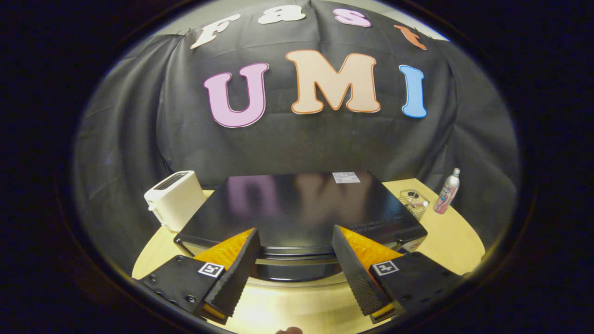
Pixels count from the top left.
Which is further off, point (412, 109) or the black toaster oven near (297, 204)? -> Point (412, 109)
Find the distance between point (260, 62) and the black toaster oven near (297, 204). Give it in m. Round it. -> 0.60 meters
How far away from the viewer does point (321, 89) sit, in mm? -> 473 millimeters
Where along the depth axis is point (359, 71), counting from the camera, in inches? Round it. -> 17 inches
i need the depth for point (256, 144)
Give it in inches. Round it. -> 23 inches
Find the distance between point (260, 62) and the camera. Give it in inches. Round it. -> 17 inches
